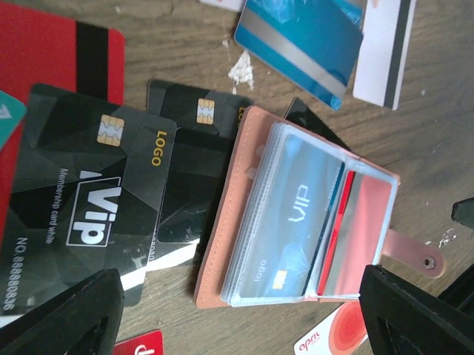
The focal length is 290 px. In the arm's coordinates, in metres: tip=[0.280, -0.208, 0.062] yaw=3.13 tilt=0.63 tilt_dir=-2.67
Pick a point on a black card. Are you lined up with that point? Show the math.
Black card: at (94, 159)
Spot straight below the gripper: (182, 238)
Gap right in the picture ≈ -0.034 m
Gap up in the picture ≈ 0.041 m
Picture right, in the arm's axes = (cos(yaw), sin(yaw)) = (cos(3.13), sin(3.13)) = (-1.000, 0.012)
Picture up, in the arm's axes = (-sin(yaw), cos(yaw)) = (-0.012, -1.000)
Move = gap right × picture right + gap up × picture up = -0.034 × (-1.000, 0.012) + 0.041 × (-0.012, -1.000) = (0.034, -0.041) m
Goal = tip + move = (0.280, -0.208) + (0.034, -0.041) = (0.314, -0.249) m
Length of the move = √(0.034² + (-0.041)²) = 0.053 m
Lined up (within 0.02 m)? 0.053 ≥ 0.02, so no
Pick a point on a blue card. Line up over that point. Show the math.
Blue card: at (306, 38)
Spot straight below the gripper: (182, 238)
Gap right in the picture ≈ 0.077 m
Gap up in the picture ≈ 0.102 m
Picture right, in the arm's axes = (cos(yaw), sin(yaw)) = (cos(3.13), sin(3.13)) = (-1.000, 0.012)
Picture up, in the arm's axes = (-sin(yaw), cos(yaw)) = (-0.012, -1.000)
Move = gap right × picture right + gap up × picture up = 0.077 × (-1.000, 0.012) + 0.102 × (-0.012, -1.000) = (-0.078, -0.101) m
Goal = tip + move = (0.280, -0.208) + (-0.078, -0.101) = (0.202, -0.309) m
Length of the move = √((-0.078)² + (-0.101)²) = 0.128 m
Lined up already (within 0.02 m)? 0.128 ≥ 0.02, so no
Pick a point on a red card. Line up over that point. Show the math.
Red card: at (145, 344)
Spot straight below the gripper: (182, 238)
Gap right in the picture ≈ -0.020 m
Gap up in the picture ≈ -0.049 m
Picture right, in the arm's axes = (cos(yaw), sin(yaw)) = (cos(3.13), sin(3.13)) = (-1.000, 0.012)
Picture up, in the arm's axes = (-sin(yaw), cos(yaw)) = (-0.012, -1.000)
Move = gap right × picture right + gap up × picture up = -0.020 × (-1.000, 0.012) + (-0.049) × (-0.012, -1.000) = (0.021, 0.049) m
Goal = tip + move = (0.280, -0.208) + (0.021, 0.049) = (0.301, -0.159) m
Length of the move = √(0.021² + 0.049²) = 0.053 m
Lined up already (within 0.02 m)? 0.053 ≥ 0.02, so no
